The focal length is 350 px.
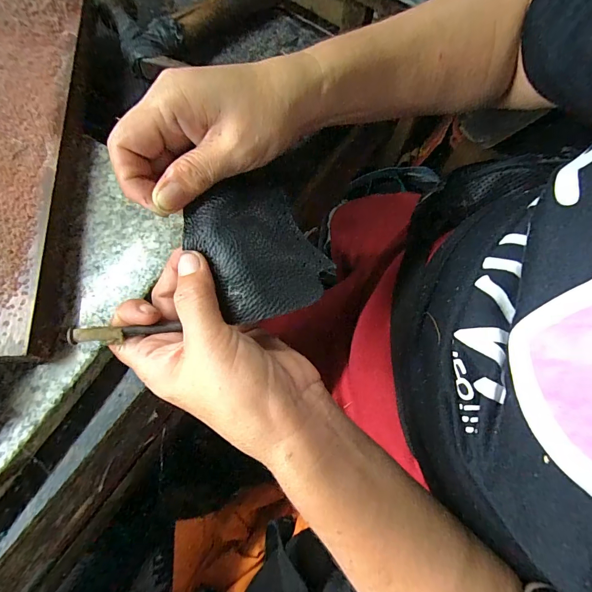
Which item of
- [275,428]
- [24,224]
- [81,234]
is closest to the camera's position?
[275,428]

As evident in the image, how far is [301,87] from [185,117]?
0.212 ft

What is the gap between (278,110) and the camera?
0.188 m

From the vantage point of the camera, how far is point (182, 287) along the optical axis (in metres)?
0.178

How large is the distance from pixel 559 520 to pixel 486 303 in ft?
0.381

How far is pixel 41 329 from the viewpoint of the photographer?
20.1 cm

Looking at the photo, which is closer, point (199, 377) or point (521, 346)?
point (199, 377)

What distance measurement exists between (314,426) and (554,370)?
0.409 feet

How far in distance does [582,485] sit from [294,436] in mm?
121

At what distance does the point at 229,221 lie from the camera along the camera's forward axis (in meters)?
0.197

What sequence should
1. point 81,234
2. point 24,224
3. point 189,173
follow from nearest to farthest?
point 189,173
point 24,224
point 81,234

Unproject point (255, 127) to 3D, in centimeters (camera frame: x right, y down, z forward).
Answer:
(-2.1, -8.8, 18.5)

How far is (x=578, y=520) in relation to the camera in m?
0.144

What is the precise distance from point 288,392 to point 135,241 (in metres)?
0.144

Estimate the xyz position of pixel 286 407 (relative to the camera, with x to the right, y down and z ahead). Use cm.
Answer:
(-0.5, 5.3, 16.8)

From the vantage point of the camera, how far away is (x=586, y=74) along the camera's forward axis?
22.9 cm

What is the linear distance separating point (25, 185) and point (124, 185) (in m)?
0.084

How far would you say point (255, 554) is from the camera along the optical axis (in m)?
0.368

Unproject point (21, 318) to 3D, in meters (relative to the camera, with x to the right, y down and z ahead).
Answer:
(-0.151, 0.012, 0.194)

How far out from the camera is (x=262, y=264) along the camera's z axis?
0.636ft

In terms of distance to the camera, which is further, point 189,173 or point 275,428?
point 189,173

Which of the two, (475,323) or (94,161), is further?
(94,161)

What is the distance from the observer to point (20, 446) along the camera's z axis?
0.195m
